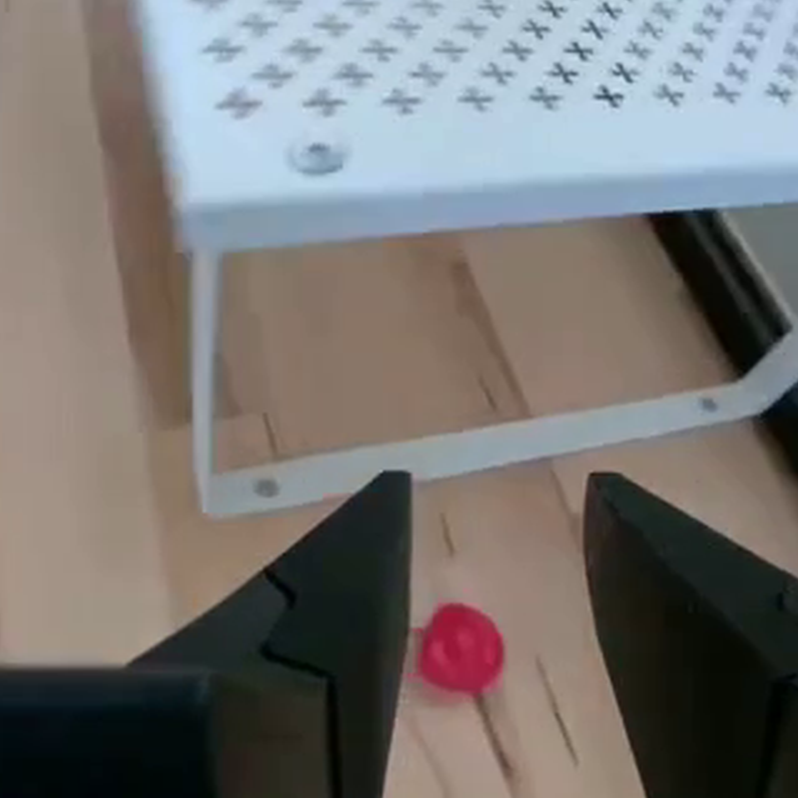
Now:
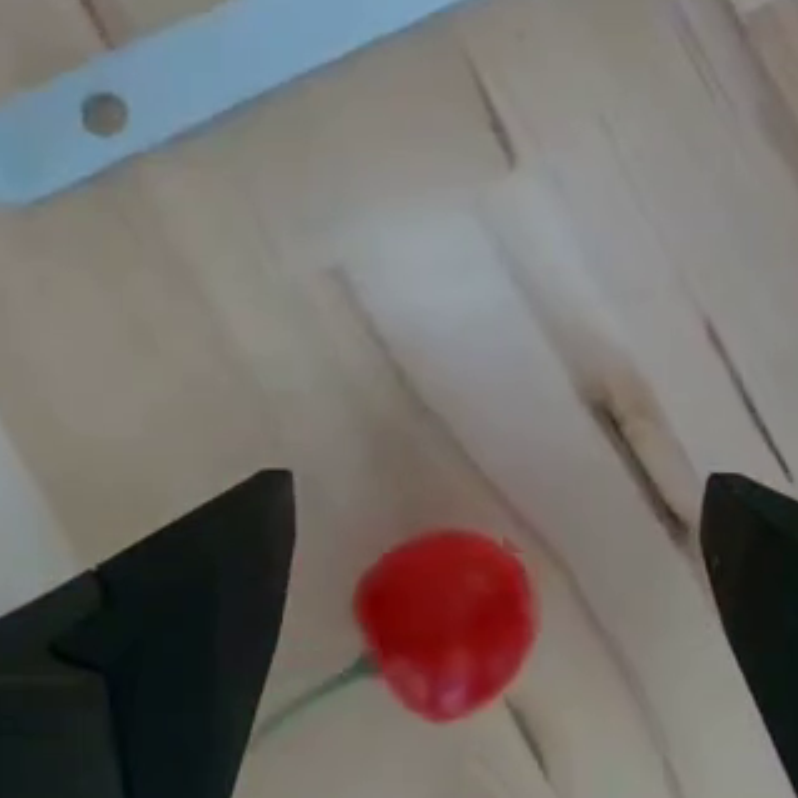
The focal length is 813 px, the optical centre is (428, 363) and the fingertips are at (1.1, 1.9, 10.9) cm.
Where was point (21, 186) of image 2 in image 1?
[219, 509]
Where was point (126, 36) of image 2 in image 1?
[286, 456]
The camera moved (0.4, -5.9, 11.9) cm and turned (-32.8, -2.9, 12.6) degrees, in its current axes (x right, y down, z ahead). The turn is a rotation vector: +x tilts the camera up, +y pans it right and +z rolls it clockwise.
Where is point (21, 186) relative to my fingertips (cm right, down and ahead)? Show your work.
In image 1: (219, 509)
Lens distortion: small
With the camera's turn undone = (219, 509) rotated by (32.8, 2.9, -12.6) degrees = (238, 71)
Parallax in x = 238 - 21 = 217 px
Pixels from centre = 238 - 428 = -190 px
Depth = (focal length * move right - pixels from centre * move ahead) / parallax = (813 * 0.4 - (-190) * 11.9) / 217 = (325.2 - (-2261)) / 217 = 2586.2 / 217 = 11.9 cm
Right of the camera = (x - centre x) * depth / focal length = (21 - 428) * 11.9 / 813 = -6.0 cm
Down from the camera = (y - centre y) * depth / focal length = (186 - 363) * 11.9 / 813 = -2.6 cm
Offset = (right, down, depth) - fingertips = (-6.0, -2.6, 11.9) - (1.1, 1.9, 10.9) = (-7.1, -4.5, 1.0) cm
Is that point where the fingertips would close? no
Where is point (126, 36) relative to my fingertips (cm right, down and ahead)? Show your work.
In image 1: (286, 456)
Lens distortion: small
With the camera's turn undone = (286, 456) rotated by (32.8, 2.9, -12.6) degrees = (288, -4)
Parallax in x = 288 - 126 = 162 px
Pixels from centre = 288 - 428 = -140 px
Depth = (focal length * move right - pixels from centre * move ahead) / parallax = (813 * 0.4 - (-140) * 11.9) / 162 = (325.2 - (-1666)) / 162 = 1991.2 / 162 = 12.3 cm
Right of the camera = (x - centre x) * depth / focal length = (126 - 428) * 12.3 / 813 = -4.6 cm
Down from the camera = (y - centre y) * depth / focal length = (36 - 363) * 12.3 / 813 = -4.9 cm
Offset = (right, down, depth) - fingertips = (-4.6, -4.9, 12.3) - (1.1, 1.9, 10.9) = (-5.7, -6.8, 1.4) cm
Is that point where the fingertips would close? no
